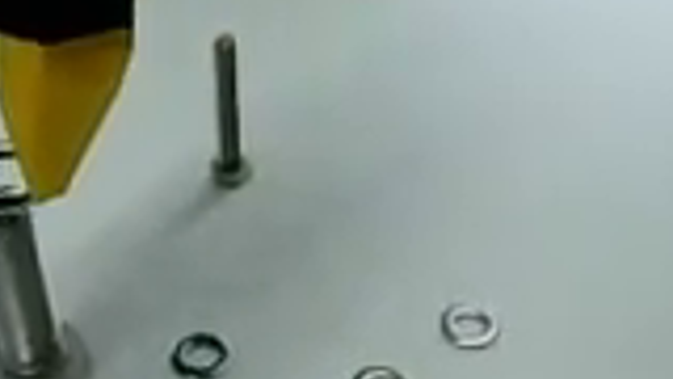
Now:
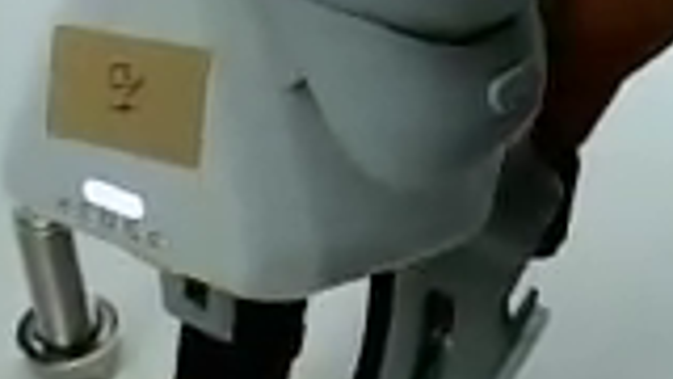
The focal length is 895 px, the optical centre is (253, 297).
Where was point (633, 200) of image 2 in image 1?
[627, 189]
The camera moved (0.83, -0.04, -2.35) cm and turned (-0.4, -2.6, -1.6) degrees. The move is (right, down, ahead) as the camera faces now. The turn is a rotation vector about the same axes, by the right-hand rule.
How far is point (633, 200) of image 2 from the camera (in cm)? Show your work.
In image 1: (627, 189)
Lens distortion: too large to triangulate
Estimated depth ≈ 38.0 cm
